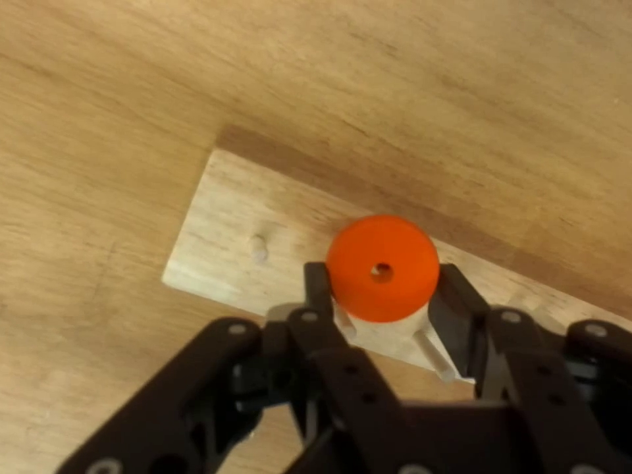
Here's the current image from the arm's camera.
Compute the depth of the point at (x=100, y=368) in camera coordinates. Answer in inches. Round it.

8

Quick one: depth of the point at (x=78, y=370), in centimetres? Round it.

19

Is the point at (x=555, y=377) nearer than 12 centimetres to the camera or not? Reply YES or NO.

YES

